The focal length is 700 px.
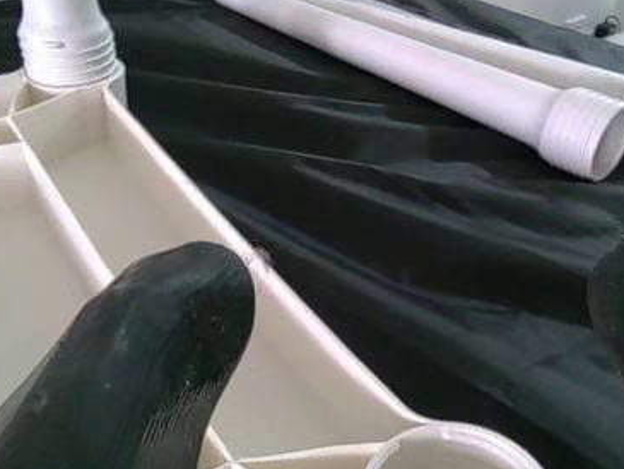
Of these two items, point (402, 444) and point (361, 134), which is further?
point (361, 134)

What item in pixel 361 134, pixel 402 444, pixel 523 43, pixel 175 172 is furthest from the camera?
pixel 523 43

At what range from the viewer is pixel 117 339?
6.9cm

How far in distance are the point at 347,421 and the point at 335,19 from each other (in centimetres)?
35.2

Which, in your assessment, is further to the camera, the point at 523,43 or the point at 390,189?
the point at 523,43

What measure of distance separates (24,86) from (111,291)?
0.952 feet

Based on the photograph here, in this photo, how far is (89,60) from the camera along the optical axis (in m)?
0.339

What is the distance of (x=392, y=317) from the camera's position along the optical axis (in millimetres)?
271

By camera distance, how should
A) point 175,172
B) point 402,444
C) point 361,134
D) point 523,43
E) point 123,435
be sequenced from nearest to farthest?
point 123,435 → point 402,444 → point 175,172 → point 361,134 → point 523,43

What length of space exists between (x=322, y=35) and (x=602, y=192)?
22.3 centimetres

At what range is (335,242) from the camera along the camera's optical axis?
30.7cm

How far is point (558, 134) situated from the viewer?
36.8 centimetres

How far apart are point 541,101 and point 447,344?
0.608 feet

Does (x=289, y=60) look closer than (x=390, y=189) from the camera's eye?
No

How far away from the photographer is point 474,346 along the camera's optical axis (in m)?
0.261

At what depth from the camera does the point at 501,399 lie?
24.2 cm

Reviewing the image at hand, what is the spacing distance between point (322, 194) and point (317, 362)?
13.5cm

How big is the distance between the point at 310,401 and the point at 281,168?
6.37 inches

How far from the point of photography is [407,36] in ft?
1.574

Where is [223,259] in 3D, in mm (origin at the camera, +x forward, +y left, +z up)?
(93, 12, -3)

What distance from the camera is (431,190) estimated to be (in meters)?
0.349

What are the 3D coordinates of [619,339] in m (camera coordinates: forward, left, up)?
(0.090, -0.042, -0.014)

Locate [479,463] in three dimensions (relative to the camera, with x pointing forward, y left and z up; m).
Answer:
(0.182, -0.045, -0.062)
